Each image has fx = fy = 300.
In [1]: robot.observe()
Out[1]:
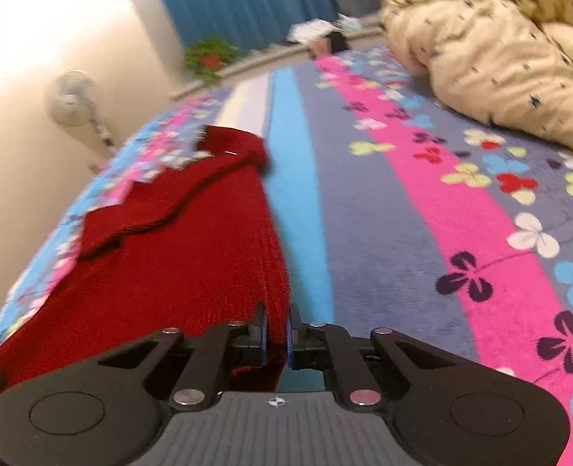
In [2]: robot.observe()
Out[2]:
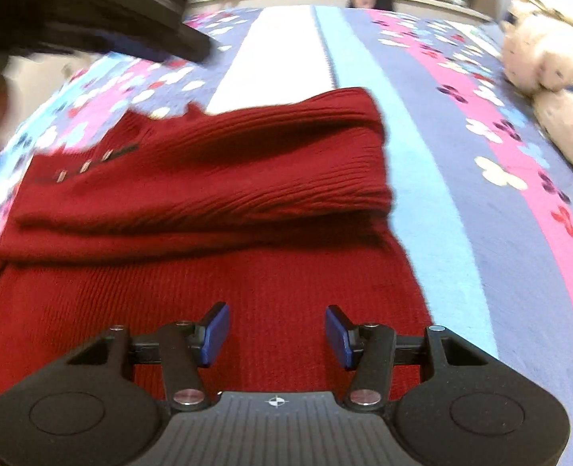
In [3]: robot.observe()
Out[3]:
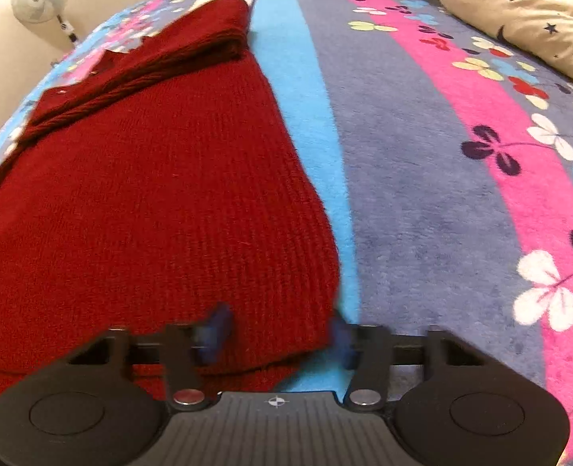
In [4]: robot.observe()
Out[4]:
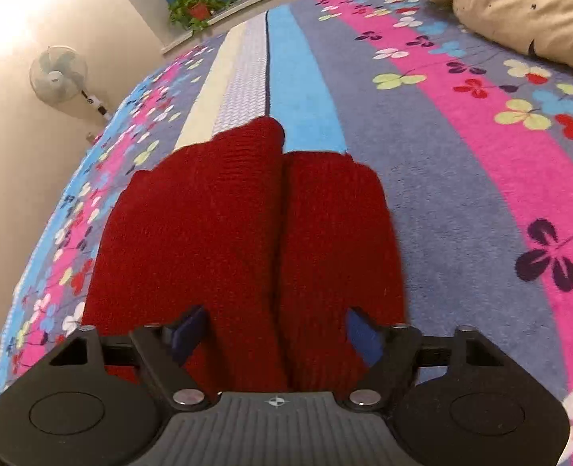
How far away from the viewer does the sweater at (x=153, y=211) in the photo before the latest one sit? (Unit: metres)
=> It's about 0.188 m away.
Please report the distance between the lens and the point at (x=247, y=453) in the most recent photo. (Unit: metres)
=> Somewhere near 0.041 m.
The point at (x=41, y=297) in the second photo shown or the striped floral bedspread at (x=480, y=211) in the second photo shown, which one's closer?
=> The point at (x=41, y=297) in the second photo shown is closer to the camera.
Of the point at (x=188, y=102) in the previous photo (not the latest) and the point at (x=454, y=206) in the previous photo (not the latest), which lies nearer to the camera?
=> The point at (x=454, y=206) in the previous photo (not the latest), I think.
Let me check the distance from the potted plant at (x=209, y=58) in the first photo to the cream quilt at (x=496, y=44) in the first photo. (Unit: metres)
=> Straight line: 2.043 m.
